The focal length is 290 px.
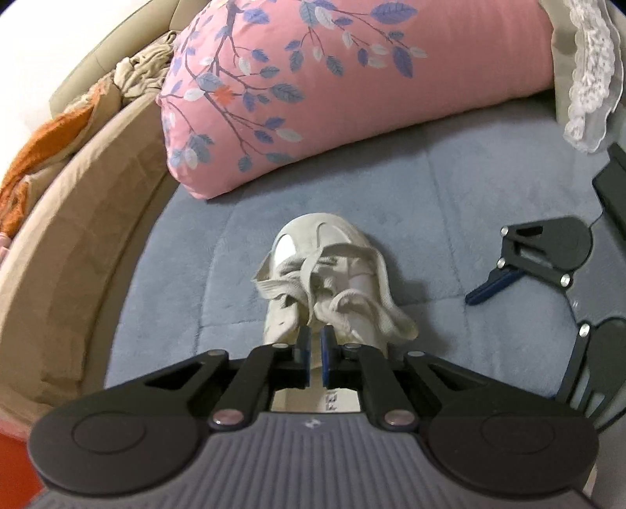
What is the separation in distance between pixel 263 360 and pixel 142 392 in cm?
4.0

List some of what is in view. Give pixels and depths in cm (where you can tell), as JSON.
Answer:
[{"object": "laces", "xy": [344, 302]}, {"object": "sneaker", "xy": [333, 251]}, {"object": "beige cushion", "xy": [78, 255], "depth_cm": 56.0}, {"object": "lace-trimmed cloth", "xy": [591, 78]}, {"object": "pink leaf-print pillow", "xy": [313, 98], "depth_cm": 30.3}]

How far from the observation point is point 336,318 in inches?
5.67

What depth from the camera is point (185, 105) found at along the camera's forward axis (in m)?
0.32

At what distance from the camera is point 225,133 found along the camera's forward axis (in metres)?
0.34

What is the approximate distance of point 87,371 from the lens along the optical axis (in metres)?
0.50

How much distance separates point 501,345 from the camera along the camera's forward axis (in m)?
0.19

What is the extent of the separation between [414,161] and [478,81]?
15.3cm

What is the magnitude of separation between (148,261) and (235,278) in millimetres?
193

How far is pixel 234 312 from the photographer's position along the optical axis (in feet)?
1.01

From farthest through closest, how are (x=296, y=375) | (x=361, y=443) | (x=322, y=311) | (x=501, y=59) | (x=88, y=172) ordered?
(x=88, y=172), (x=501, y=59), (x=322, y=311), (x=296, y=375), (x=361, y=443)

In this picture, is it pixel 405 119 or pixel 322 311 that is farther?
pixel 405 119

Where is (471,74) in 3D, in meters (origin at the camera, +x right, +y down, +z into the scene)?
(0.203, -0.243, 0.272)

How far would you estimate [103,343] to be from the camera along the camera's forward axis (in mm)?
562

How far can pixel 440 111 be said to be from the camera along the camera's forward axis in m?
0.33

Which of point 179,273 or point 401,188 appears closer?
point 401,188

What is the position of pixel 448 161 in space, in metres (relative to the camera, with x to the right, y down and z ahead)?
(0.170, -0.128, 0.319)

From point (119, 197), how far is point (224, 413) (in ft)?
2.90
